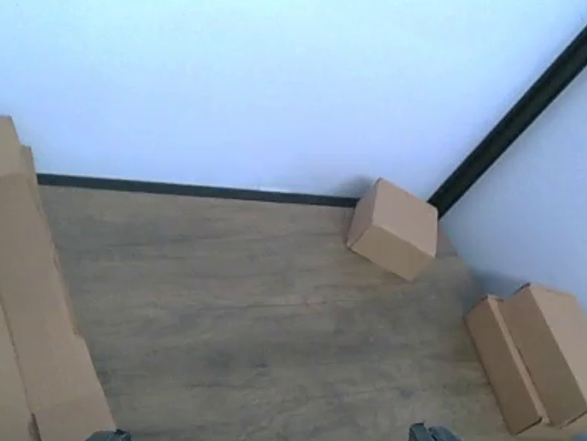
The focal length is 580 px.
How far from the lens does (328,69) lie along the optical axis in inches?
27.89

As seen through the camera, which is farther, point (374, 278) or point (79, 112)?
point (374, 278)

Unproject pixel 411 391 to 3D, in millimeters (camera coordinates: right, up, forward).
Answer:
(141, -205, 693)

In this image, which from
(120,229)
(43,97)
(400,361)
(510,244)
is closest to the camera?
(43,97)

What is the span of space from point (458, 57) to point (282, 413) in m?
0.510

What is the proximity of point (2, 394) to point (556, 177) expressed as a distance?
2.576 ft

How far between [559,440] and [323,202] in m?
0.458

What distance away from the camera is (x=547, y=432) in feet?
2.369

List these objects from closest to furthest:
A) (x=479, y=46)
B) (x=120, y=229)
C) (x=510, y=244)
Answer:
(x=120, y=229), (x=479, y=46), (x=510, y=244)

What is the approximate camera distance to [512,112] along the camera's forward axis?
919 millimetres

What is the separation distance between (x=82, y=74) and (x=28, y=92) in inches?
2.20

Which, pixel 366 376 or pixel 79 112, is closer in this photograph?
pixel 79 112

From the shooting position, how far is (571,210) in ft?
2.818

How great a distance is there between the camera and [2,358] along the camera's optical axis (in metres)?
0.472

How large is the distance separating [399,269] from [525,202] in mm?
251

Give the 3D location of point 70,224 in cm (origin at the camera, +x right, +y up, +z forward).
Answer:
(-24.1, -0.5, 61.8)

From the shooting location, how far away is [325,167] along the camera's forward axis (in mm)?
857

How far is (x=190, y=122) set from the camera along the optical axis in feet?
2.264

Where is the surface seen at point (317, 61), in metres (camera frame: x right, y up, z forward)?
(0.028, 0.185, 0.693)

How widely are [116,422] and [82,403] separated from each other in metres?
0.044

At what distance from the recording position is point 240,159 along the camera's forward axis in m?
0.776

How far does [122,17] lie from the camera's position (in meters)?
0.554

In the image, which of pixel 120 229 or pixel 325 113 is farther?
pixel 325 113
